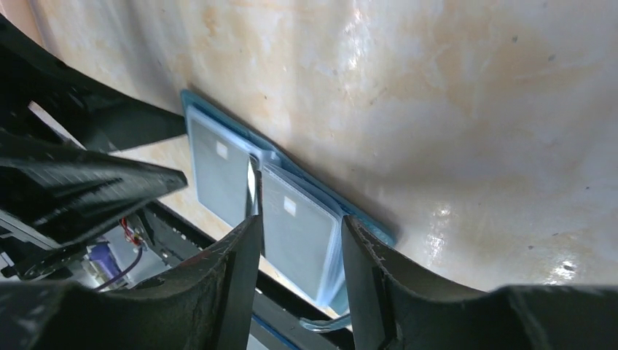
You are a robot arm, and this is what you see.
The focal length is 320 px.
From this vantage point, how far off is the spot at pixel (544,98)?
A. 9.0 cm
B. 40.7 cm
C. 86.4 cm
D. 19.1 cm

A. 9.0 cm

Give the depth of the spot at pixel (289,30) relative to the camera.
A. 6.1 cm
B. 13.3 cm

B. 13.3 cm

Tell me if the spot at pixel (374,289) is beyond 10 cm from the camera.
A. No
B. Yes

A. No

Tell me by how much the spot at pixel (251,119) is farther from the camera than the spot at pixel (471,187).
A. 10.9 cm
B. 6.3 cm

B. 6.3 cm

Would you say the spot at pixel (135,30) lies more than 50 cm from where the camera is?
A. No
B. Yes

A. No

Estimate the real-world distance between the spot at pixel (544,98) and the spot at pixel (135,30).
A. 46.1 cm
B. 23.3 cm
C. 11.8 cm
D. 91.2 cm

B. 23.3 cm

